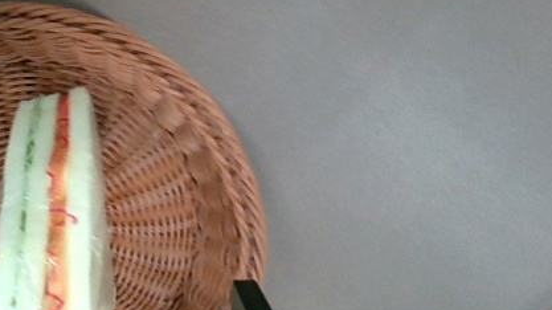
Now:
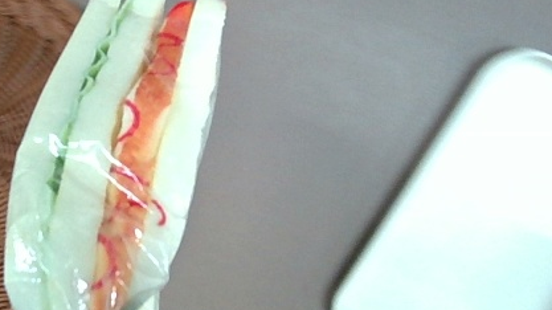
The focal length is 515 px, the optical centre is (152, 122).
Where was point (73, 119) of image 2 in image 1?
moved
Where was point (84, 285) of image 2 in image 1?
moved
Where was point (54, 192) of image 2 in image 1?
moved
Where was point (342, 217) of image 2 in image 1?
out of view
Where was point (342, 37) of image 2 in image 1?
[497, 195]
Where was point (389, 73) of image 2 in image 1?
[537, 244]
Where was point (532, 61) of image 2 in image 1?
out of view
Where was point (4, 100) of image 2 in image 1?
hidden
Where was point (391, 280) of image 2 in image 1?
out of view
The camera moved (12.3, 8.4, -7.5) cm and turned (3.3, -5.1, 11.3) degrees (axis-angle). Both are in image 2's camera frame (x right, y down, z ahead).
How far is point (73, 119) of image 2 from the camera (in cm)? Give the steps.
Same point in image 1: it moved, so can't triangulate
Estimated depth ~ 14.1 cm
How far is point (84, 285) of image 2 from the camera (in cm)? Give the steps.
Same point in image 1: it moved, so can't triangulate
Estimated depth ~ 12.1 cm
